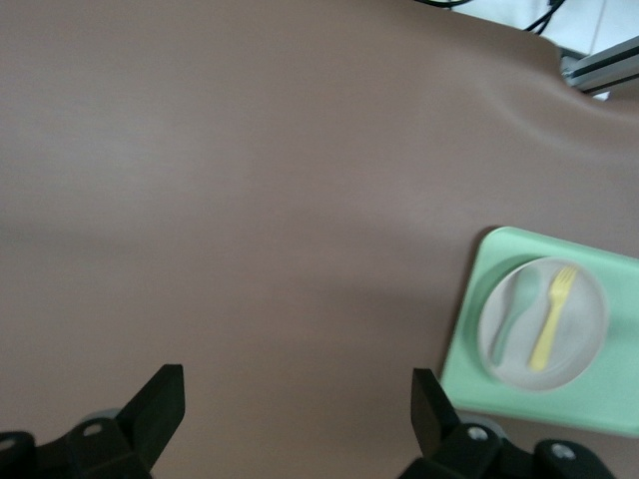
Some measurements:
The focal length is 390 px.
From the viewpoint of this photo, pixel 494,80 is 513 mm away.
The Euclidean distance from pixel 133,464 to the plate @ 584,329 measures 636 mm.
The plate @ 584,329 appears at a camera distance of 556 mm.
